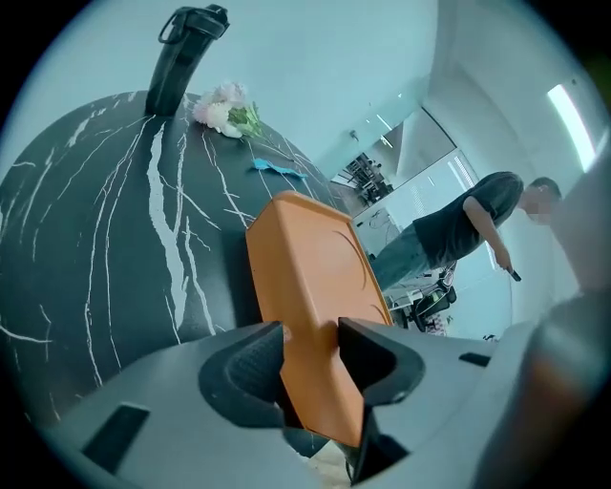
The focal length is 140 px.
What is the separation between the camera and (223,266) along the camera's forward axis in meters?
0.135

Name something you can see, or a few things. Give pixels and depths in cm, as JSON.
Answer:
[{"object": "orange box", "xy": [310, 278], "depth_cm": 11.0}]

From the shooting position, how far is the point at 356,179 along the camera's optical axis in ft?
13.920

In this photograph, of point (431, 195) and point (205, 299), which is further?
point (431, 195)

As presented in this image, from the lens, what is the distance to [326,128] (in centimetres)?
128.3

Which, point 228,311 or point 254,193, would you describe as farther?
point 254,193

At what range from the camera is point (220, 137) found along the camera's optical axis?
22.2cm

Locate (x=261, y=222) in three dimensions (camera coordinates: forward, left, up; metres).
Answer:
(0.130, 0.043, 0.023)

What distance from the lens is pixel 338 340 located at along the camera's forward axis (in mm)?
96

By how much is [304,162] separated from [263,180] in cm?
28.7

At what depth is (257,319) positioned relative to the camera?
13.3 centimetres

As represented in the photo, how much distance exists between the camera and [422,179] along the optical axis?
73.73 inches

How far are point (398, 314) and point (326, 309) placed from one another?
9.000ft

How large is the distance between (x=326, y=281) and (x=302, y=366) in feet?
0.237

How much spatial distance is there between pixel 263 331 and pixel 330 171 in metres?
2.552

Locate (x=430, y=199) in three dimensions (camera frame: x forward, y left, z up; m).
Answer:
(1.898, -2.035, 0.790)

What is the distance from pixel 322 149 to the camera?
5.270 ft

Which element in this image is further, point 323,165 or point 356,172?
point 356,172
